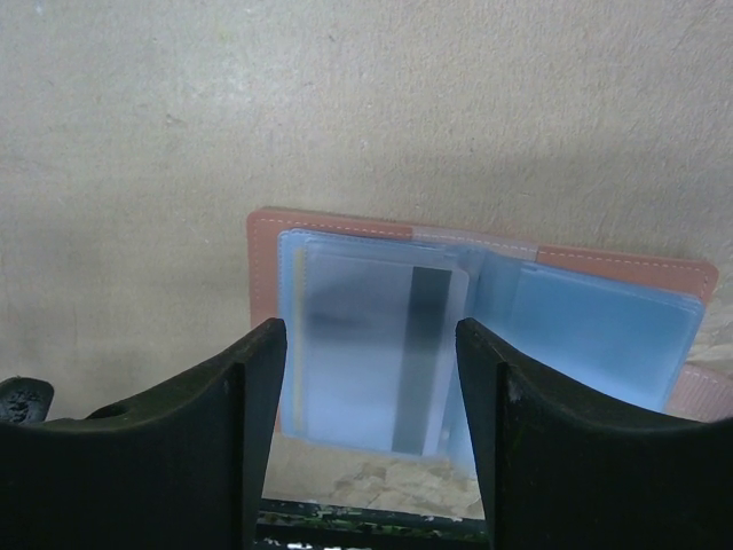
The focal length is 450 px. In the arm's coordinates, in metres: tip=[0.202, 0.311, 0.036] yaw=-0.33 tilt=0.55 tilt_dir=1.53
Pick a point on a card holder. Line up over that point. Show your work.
Card holder: pixel (372, 308)
Going straight down, the gripper lands at: (376, 314)
Gap right in the image ~ -0.002 m
Gap up in the image ~ 0.002 m
Image right, in the arm's axes = (cos(yaw), sin(yaw)) = (cos(-0.33), sin(-0.33)) = (0.946, -0.324)
Image up, in the arm's axes = (-sin(yaw), cos(yaw)) = (0.324, 0.946)
Move = gap right * image right + gap up * image up = -0.002 * (0.946, -0.324) + 0.002 * (0.324, 0.946) = (-0.001, 0.003) m
Target = tip + move = (0.202, 0.311) + (-0.001, 0.003) = (0.201, 0.314) m
Length of the move = sqrt((-0.001)**2 + 0.003**2) = 0.003 m
Already lined up (within 0.02 m)? 0.003 < 0.02, so yes
